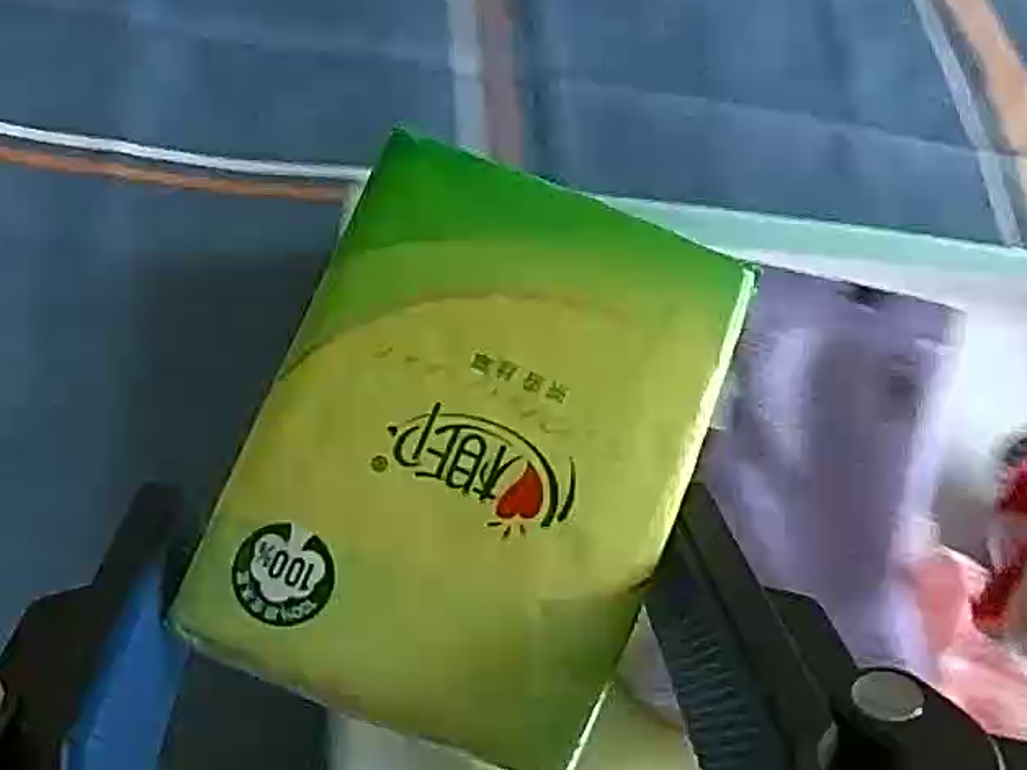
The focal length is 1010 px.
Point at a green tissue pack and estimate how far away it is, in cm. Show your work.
Position in the image: (466, 435)
Endpoints: (361, 718), (580, 195)
Apparent size = √((580 − 361)² + (718 − 195)²) = 567 px
Actual size ≈ 6.3 cm
Distance from the camera = focal length × actual size ÷ apparent size = 1010 × 6.3 ÷ 567 = 11.2 cm
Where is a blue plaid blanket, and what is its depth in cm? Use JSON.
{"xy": [26, 10], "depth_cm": 26.4}
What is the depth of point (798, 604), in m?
0.09
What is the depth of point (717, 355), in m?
0.11
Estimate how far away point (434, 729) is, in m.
0.10
